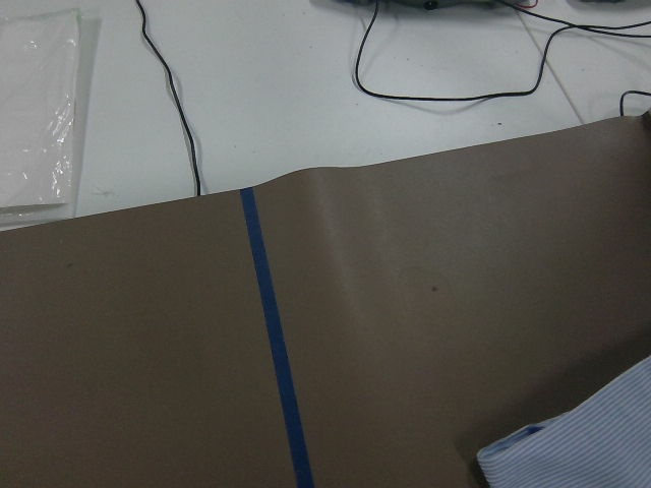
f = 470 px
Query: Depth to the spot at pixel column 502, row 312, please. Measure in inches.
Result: approx. 13.5 in
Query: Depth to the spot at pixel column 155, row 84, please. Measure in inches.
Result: approx. 21.6 in
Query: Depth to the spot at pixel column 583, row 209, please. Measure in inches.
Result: approx. 15.1 in
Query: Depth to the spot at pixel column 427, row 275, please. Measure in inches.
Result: approx. 13.9 in
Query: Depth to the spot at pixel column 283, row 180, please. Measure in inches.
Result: approx. 14.8 in
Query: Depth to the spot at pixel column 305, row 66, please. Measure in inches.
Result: approx. 22.7 in
